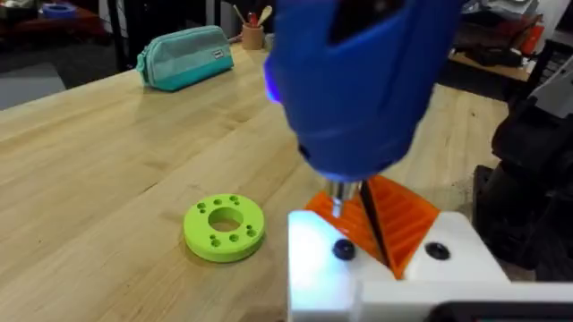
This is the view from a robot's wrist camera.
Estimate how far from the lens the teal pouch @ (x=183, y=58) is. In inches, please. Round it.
Approx. 24 inches

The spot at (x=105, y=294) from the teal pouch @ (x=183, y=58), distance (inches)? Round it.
Approx. 18 inches

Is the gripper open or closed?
It's hard to tell, because the blurry blue object hides part of the gripper.

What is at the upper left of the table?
It is a teal zipped pouch.

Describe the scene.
A light wooden table holds a lime-green ring with small holes, with a zipped pouch and a cup of utensils farther back. A large, blurry blue object is close to the camera, above white and orange gripper parts. The background is cluttered and dark in places.

